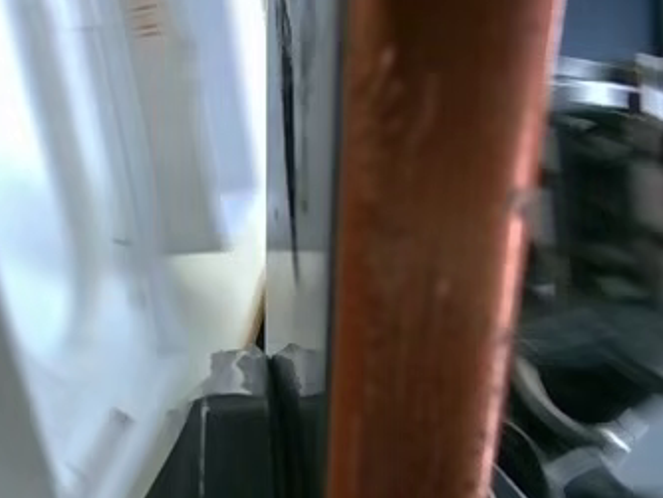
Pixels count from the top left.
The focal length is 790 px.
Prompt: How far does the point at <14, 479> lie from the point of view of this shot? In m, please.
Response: 0.138 meters

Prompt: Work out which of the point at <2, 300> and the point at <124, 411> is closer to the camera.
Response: The point at <2, 300>

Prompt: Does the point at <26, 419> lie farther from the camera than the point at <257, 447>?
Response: Yes

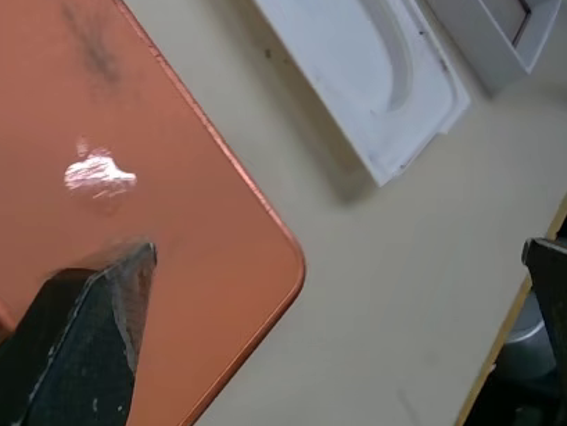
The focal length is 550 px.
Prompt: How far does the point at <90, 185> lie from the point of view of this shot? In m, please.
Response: 0.120 meters

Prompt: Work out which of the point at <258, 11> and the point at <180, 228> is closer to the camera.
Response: The point at <180, 228>

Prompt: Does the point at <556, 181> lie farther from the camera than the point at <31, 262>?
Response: Yes

